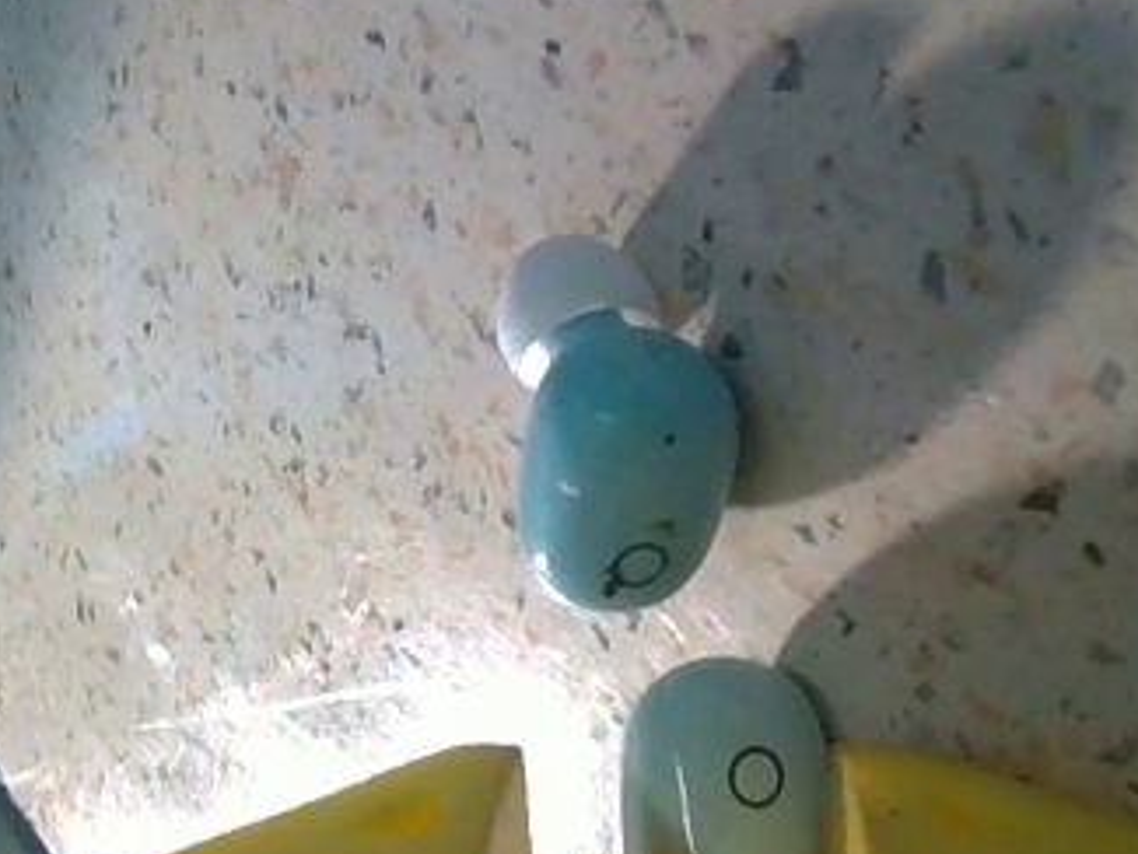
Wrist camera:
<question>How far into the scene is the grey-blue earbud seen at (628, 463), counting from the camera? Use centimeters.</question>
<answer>9 centimeters</answer>
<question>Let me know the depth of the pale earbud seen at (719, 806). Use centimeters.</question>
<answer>10 centimeters</answer>
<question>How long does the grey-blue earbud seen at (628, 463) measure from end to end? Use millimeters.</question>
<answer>27 millimeters</answer>
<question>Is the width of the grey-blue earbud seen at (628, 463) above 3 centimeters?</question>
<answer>No</answer>
